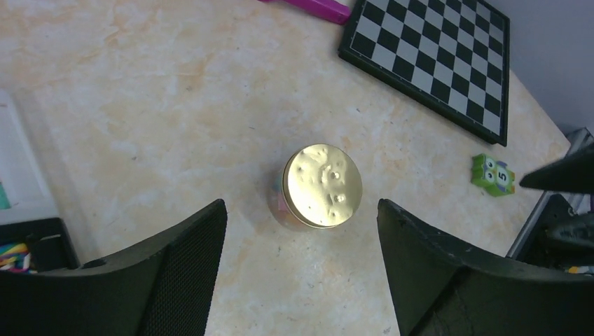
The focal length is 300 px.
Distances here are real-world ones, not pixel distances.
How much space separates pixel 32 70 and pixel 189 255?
0.329 meters

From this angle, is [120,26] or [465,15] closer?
[120,26]

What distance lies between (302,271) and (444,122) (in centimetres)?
33.1

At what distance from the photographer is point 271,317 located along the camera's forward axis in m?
0.306

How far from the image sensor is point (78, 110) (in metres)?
0.300

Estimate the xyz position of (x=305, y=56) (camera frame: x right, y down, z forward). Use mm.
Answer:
(4, -156, 422)

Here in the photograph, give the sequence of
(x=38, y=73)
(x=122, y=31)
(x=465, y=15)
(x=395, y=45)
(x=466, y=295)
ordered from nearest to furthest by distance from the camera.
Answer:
(x=466, y=295) → (x=38, y=73) → (x=122, y=31) → (x=395, y=45) → (x=465, y=15)

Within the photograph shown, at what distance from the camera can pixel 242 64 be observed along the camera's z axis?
1.257 feet

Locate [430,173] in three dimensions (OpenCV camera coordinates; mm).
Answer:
(187, 8, 439)

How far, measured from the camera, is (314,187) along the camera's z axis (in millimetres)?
289

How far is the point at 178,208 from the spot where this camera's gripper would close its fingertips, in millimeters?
202

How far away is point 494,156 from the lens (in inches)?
19.65

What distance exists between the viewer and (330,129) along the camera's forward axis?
401 millimetres

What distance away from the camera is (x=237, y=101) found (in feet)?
1.198

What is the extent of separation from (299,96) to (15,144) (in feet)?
0.942

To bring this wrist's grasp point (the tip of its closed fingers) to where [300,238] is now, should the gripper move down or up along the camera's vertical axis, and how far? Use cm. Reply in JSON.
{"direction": "down", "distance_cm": 6.0}

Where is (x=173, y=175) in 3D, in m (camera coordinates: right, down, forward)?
(-0.134, 0.008, 0.314)

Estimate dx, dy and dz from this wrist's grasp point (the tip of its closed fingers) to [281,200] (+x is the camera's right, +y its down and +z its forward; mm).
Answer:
(-20, 14, 160)

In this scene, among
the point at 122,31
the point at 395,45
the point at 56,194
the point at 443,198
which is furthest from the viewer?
the point at 395,45

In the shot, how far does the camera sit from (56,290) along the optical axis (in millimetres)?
46

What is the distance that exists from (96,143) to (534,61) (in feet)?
2.573

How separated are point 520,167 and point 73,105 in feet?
2.111

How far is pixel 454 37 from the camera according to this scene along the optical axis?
526 millimetres

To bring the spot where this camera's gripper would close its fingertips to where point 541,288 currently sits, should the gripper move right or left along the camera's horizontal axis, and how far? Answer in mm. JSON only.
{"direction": "right", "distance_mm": 38}

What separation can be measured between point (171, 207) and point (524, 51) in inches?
28.80

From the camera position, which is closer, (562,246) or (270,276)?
(270,276)

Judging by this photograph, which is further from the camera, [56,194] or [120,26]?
[120,26]
